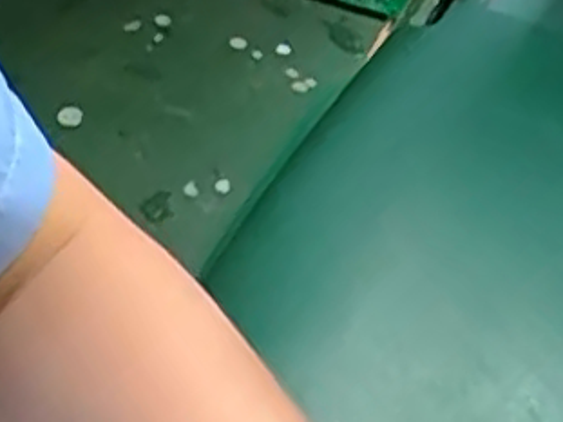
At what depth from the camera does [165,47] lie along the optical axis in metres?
0.70

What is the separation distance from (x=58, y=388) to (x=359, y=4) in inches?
19.22

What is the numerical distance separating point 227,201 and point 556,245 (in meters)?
0.27

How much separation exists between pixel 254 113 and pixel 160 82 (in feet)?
0.22

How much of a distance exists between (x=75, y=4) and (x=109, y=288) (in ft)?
1.54

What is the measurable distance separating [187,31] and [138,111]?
0.295 feet

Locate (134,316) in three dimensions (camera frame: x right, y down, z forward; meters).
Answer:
(-0.045, 0.032, 0.313)

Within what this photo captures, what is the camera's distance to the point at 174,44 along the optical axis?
0.70 meters

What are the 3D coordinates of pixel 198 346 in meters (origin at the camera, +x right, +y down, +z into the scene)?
(-0.025, 0.040, 0.305)

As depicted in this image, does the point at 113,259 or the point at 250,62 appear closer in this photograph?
the point at 113,259

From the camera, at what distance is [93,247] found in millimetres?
331

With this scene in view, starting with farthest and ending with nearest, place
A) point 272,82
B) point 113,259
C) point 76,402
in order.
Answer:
1. point 272,82
2. point 113,259
3. point 76,402

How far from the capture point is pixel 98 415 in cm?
29.0

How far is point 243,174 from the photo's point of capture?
0.61m

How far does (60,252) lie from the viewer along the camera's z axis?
328mm

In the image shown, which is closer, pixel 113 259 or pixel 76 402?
pixel 76 402

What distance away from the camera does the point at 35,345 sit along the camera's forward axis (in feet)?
1.02

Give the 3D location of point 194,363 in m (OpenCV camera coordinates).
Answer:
(-0.025, 0.044, 0.298)

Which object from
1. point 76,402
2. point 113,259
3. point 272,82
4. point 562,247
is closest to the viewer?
point 76,402

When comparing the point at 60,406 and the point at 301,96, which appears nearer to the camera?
the point at 60,406

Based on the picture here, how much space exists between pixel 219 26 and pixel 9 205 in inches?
16.89

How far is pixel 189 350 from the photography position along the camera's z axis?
0.991 feet

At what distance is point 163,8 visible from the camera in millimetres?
732
